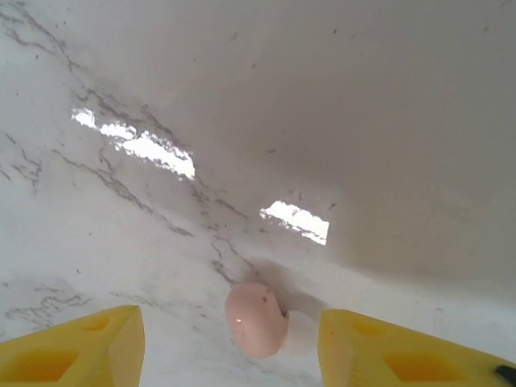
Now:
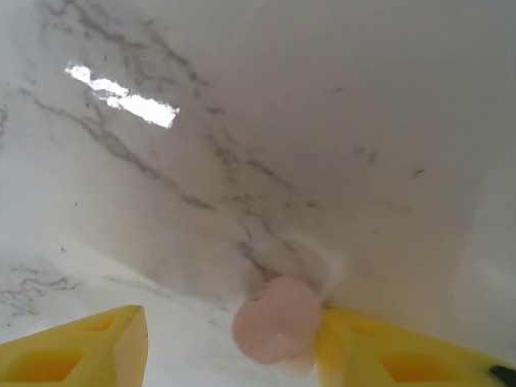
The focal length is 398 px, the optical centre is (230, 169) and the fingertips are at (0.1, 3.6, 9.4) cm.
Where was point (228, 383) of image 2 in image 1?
[211, 382]
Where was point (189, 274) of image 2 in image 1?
[176, 287]
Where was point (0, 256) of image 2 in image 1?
[26, 279]
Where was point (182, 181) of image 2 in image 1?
[170, 215]
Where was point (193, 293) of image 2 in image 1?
[179, 303]
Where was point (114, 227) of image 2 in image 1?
[118, 252]
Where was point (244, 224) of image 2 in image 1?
[216, 246]
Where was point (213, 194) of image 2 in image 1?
[192, 224]
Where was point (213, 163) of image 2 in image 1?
[191, 201]
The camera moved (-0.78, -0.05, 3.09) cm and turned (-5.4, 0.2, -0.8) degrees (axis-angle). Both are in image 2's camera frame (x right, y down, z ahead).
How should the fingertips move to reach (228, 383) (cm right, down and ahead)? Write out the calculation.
In image 1: (211, 382)
Lens distortion: small
Corrected for the turn = (211, 382) rotated by (5.4, -0.2, 0.8) degrees = (208, 336)
Shift in y = 336 - 383 = -47 px
Pixels from centre = 336 - 169 = 167 px
Depth = (focal length × move down - pixels from centre × move ahead) / shift = (398 × (-0.05) - 167 × 3.09) / (-47) = (-19.9 - 516.03) / (-47) = -535.93 / (-47) = 11.4 cm
Right of the camera = (x - centre x) × depth / focal length = (228 - 230) × 11.4 / 398 = -0.1 cm
Down from the camera = (y - centre y) × depth / focal length = (383 - 169) × 11.4 / 398 = 6.1 cm
From the fingertips = (right, down, depth) - fingertips = (-0.1, 6.1, 11.4) - (0.1, 3.6, 9.4) = (-0.2, 2.5, 2.0) cm
Would closing now pinch that exact spot? no
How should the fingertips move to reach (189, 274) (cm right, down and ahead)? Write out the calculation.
In image 1: (176, 287)
Lens distortion: small
Corrected for the turn = (176, 287) rotated by (5.4, -0.2, 0.8) degrees = (174, 246)
Shift in y = 246 - 274 = -28 px
Pixels from centre = 246 - 169 = 77 px
Depth = (focal length × move down - pixels from centre × move ahead) / shift = (398 × (-0.05) - 77 × 3.09) / (-28) = (-19.9 - 237.93) / (-28) = -257.83 / (-28) = 9.2 cm
Right of the camera = (x - centre x) × depth / focal length = (189 - 230) × 9.2 / 398 = -0.9 cm
Down from the camera = (y - centre y) × depth / focal length = (274 - 169) × 9.2 / 398 = 2.4 cm
From the fingertips = (right, down, depth) - fingertips = (-0.9, 2.4, 9.2) - (0.1, 3.6, 9.4) = (-1.0, -1.2, -0.2) cm
Would closing now pinch that exact spot? maybe
